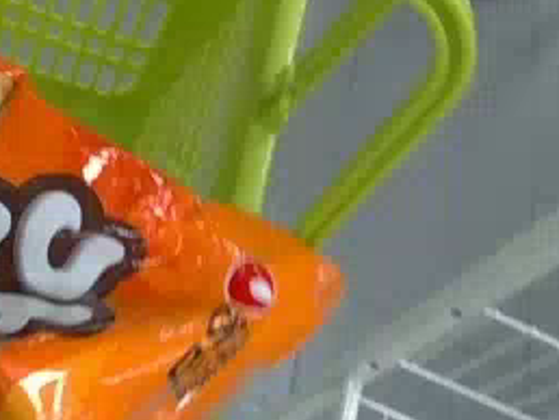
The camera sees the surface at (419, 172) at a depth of 169.1 cm.
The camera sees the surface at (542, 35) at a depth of 210.6 cm.
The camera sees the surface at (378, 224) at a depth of 157.1 cm.
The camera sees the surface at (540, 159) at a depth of 187.2 cm.
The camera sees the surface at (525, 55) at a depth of 203.6 cm.
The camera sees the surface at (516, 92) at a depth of 195.6 cm.
